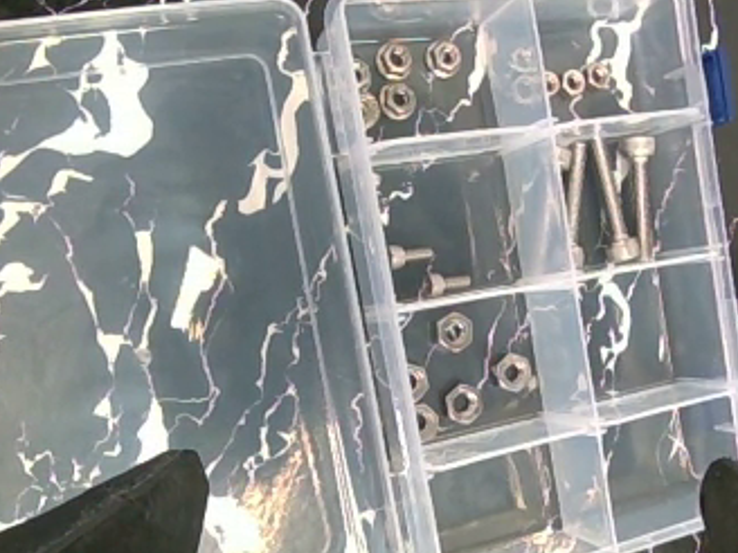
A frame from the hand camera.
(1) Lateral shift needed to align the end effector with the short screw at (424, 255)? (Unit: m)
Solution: 0.013 m to the left
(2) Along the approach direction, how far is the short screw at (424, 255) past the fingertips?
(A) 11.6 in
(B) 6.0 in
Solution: B
